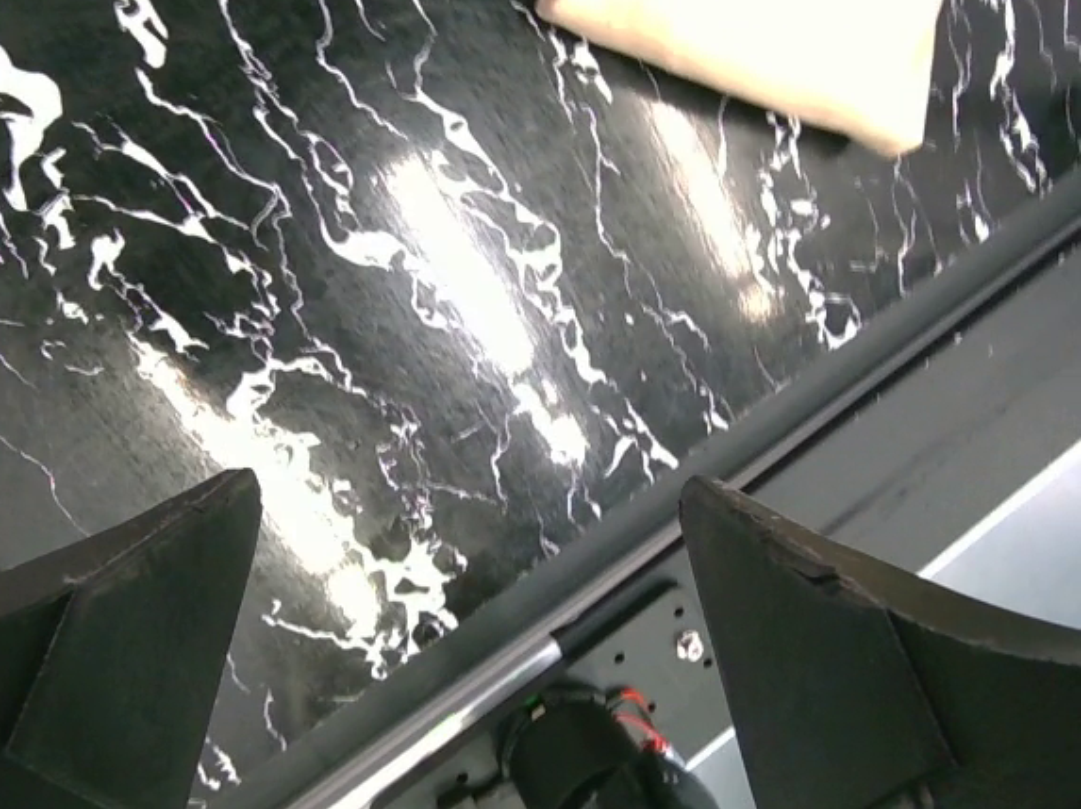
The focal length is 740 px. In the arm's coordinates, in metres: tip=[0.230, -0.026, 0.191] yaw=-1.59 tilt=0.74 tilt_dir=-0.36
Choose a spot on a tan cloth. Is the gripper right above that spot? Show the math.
Tan cloth: at (806, 27)
Spot straight below the gripper: (350, 369)
Gap right in the picture ≈ 0.190 m
Gap up in the picture ≈ 0.150 m
Picture right, in the arm's axes = (cos(yaw), sin(yaw)) = (cos(-1.59), sin(-1.59)) = (-0.019, -1.000)
Picture up, in the arm's axes = (-sin(yaw), cos(yaw)) = (1.000, -0.019)
Move = gap right × picture right + gap up × picture up = 0.190 × (-0.019, -1.000) + 0.150 × (1.000, -0.019) = (0.146, -0.193) m
Goal = tip + move = (0.230, -0.026) + (0.146, -0.193) = (0.376, -0.219) m
Length of the move = √(0.146² + (-0.193)²) = 0.242 m
Lined up (within 0.02 m)? 0.242 ≥ 0.02, so no
